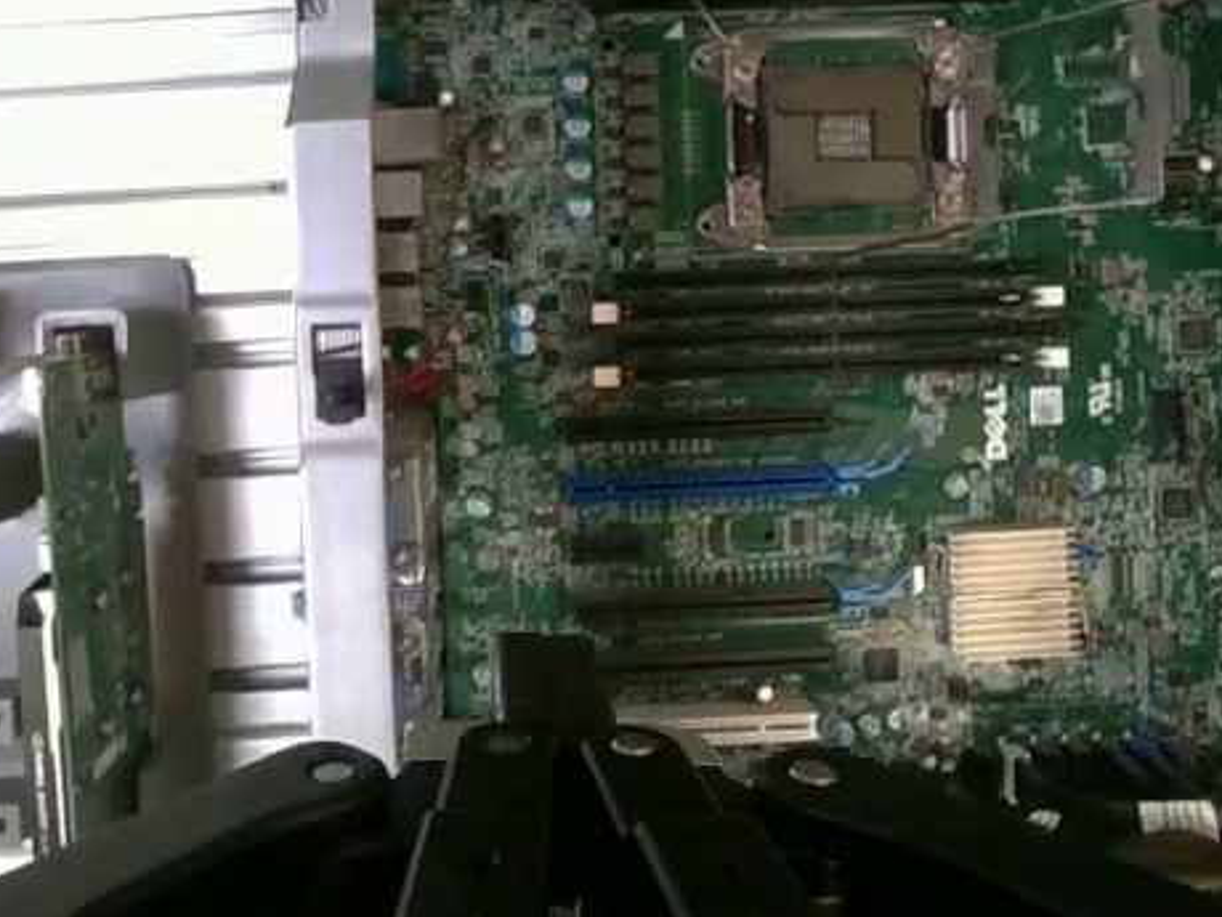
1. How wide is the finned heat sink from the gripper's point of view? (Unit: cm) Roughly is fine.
I'd put it at 5 centimeters.
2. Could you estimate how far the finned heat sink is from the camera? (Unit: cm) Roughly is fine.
35 centimeters, roughly.
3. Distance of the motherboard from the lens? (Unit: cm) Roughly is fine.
I'd estimate 36 centimeters.
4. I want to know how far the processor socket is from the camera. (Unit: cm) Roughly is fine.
Maybe 36 centimeters.
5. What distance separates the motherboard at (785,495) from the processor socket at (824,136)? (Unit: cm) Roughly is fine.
Around 12 centimeters.
